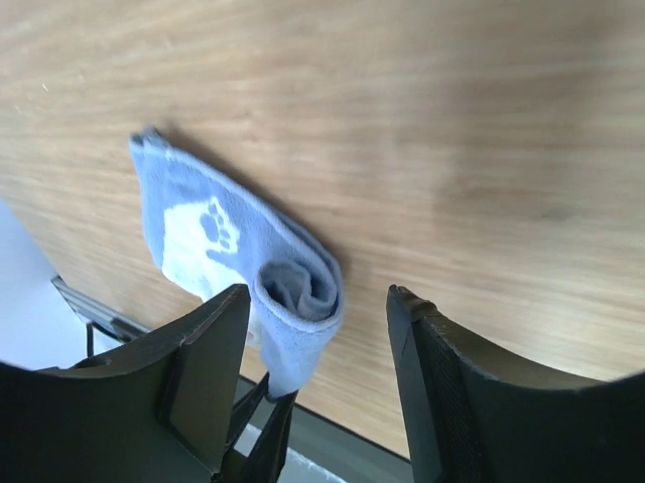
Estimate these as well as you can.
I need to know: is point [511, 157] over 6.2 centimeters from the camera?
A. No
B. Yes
B.
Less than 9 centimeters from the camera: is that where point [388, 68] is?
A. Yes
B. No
B.
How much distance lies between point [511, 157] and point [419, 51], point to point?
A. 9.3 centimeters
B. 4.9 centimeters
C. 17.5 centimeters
B.
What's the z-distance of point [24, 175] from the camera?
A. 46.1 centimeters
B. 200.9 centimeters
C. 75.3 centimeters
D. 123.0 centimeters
A.
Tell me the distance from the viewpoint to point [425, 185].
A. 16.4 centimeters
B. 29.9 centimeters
A.
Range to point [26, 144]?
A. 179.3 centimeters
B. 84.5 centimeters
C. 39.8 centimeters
C.
